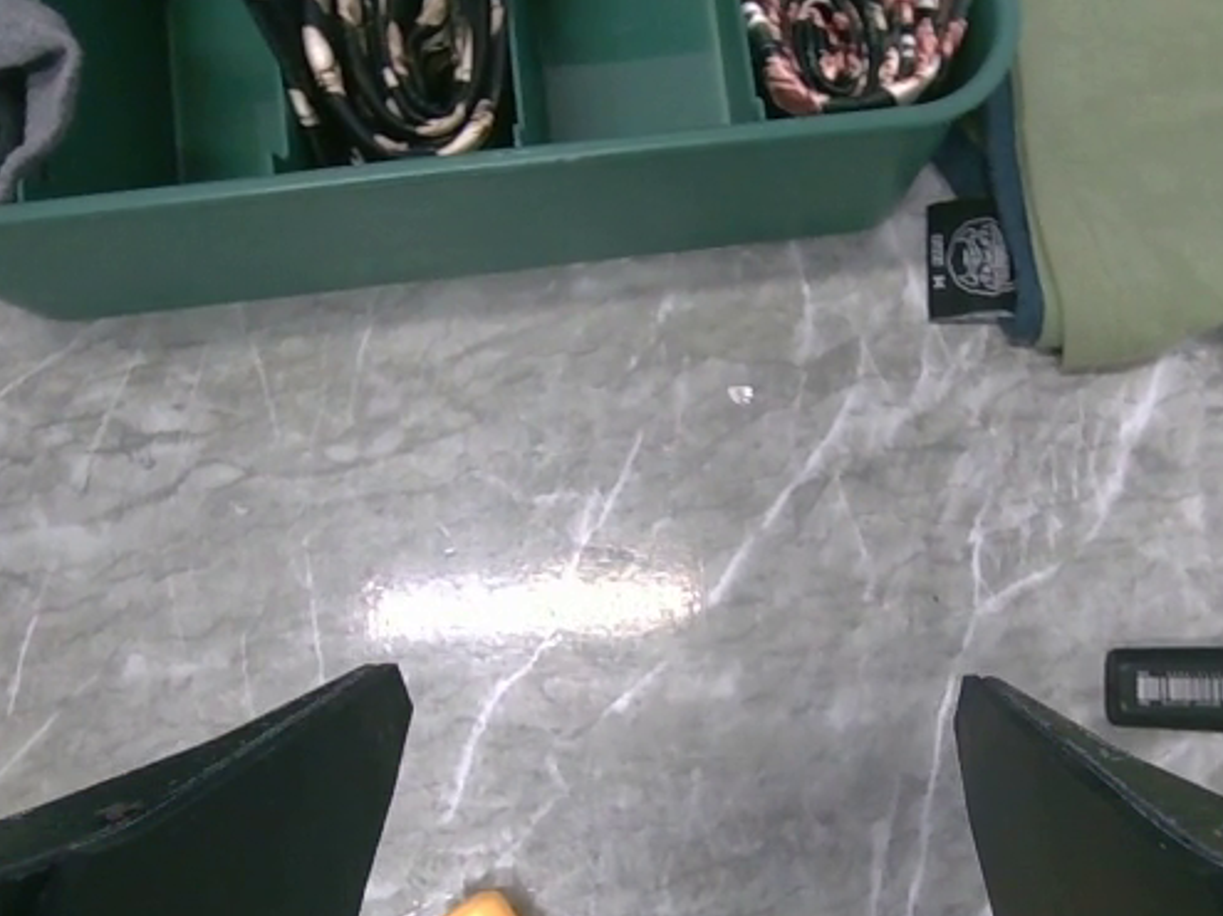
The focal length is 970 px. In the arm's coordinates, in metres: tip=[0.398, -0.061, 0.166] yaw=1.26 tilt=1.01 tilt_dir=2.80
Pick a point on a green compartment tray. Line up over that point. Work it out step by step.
Green compartment tray: pixel (172, 199)
Where the gripper would land: (682, 700)
Error right in the image: about -0.120 m
Error up in the image: about 0.114 m
Image right, in the arm's axes = (cos(yaw), sin(yaw)) = (cos(1.26), sin(1.26)) = (0.306, 0.952)
Image up, in the arm's axes = (-sin(yaw), cos(yaw)) = (-0.952, 0.306)
Move = error right * image right + error up * image up = -0.120 * (0.306, 0.952) + 0.114 * (-0.952, 0.306) = (-0.145, -0.079) m
New position = tip + move = (0.398, -0.061) + (-0.145, -0.079) = (0.253, -0.140) m
Distance to move = sqrt((-0.145)^2 + (-0.079)^2) = 0.165 m
Lined up already (within 0.02 m)? 0.165 >= 0.02, so no
